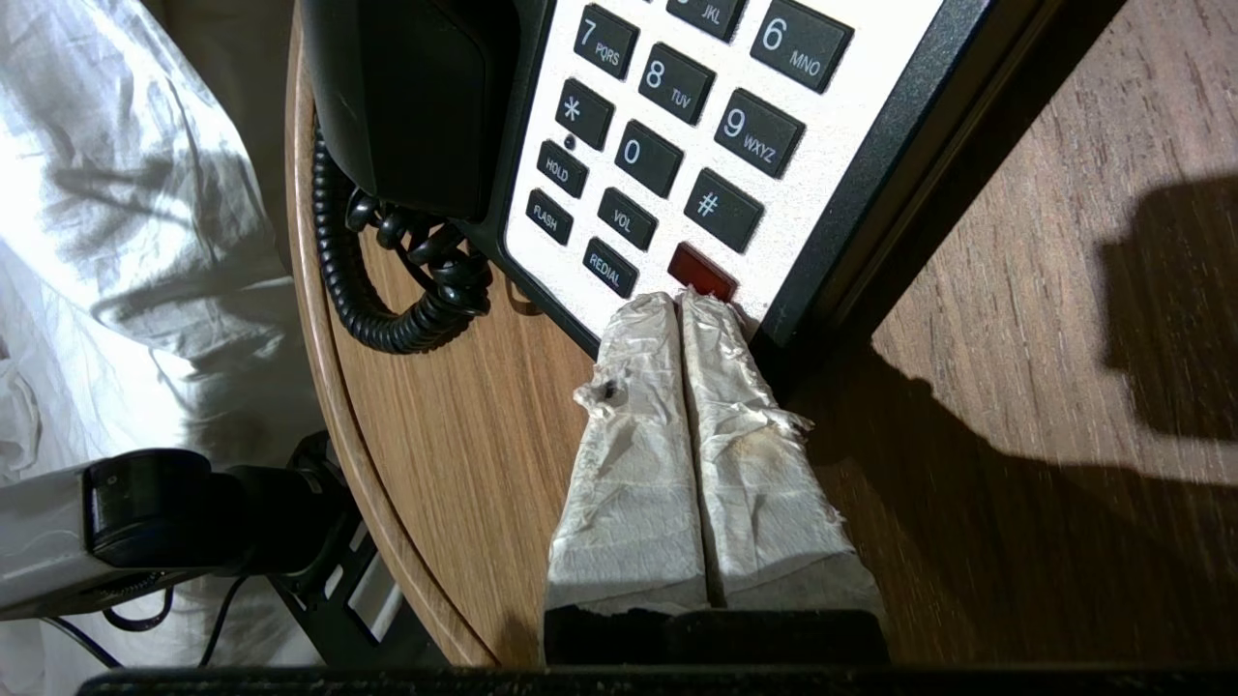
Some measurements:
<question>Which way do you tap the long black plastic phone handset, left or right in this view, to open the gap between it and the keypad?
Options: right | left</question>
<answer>left</answer>
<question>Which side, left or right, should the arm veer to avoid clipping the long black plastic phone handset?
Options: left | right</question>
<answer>right</answer>
